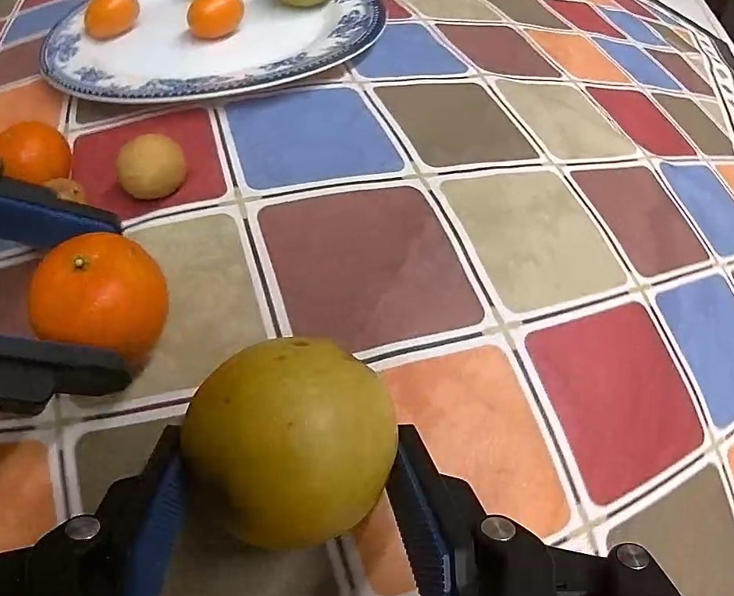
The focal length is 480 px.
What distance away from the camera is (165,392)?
0.444ft

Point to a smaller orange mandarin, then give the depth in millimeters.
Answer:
[33,150], 146 millimeters

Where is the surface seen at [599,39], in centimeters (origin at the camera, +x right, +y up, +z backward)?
(20.5, 21.5, -33.1)

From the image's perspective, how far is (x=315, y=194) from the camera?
7.31 inches

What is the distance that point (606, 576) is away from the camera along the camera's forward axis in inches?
2.76

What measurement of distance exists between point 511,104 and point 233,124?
0.148m

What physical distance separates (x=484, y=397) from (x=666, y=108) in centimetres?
28.7

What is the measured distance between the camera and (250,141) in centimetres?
19.8

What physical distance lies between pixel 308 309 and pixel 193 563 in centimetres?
8.8

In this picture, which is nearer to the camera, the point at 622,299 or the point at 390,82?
the point at 622,299

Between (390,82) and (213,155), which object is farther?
(390,82)

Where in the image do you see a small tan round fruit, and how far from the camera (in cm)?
[151,166], 15.9 cm

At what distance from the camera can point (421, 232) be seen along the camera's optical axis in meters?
0.182

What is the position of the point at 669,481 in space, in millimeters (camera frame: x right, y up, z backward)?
(114, -65, -142)

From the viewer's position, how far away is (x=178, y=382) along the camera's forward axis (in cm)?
13.8

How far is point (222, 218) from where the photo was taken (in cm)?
17.4

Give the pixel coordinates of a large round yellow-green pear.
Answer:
[290,443]

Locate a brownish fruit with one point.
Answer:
(65, 189)

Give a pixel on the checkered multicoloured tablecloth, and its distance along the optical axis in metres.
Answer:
[517,239], 0.188 metres

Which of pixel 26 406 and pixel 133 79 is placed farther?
pixel 133 79

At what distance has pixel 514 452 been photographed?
5.57 inches

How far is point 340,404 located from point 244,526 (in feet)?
0.116
